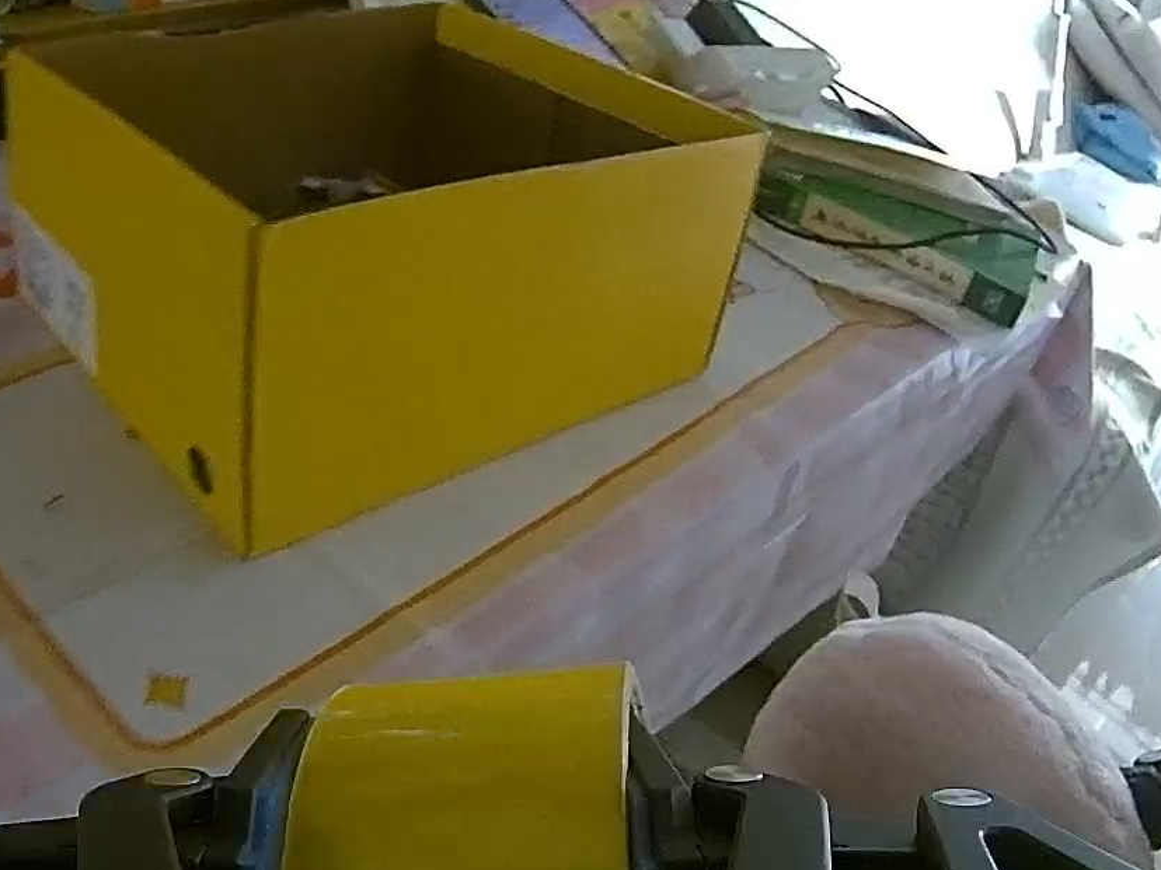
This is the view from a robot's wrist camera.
Is the cardboard box @ [313, 367] small enough across to fit a 22 in opening? Return a boolean. True
Would you say the pink plush toy or the cardboard box @ [313, 367] is farther from the camera? The cardboard box.
Along the viewing direction, how far away is the yellow tape roll? ~4.2 in.
